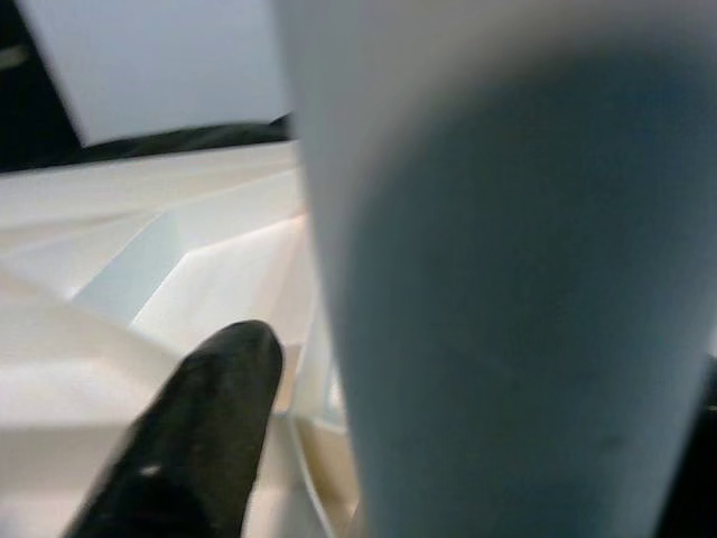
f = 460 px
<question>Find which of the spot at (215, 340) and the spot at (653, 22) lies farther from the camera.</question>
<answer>the spot at (653, 22)</answer>
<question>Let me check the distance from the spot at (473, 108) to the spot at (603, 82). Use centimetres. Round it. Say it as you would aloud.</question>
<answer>three centimetres</answer>
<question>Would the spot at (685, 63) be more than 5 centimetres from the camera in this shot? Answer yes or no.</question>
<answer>yes</answer>
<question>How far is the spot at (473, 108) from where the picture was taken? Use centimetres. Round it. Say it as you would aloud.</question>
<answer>ten centimetres</answer>
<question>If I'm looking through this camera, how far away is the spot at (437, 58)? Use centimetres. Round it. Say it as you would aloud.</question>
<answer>eleven centimetres</answer>
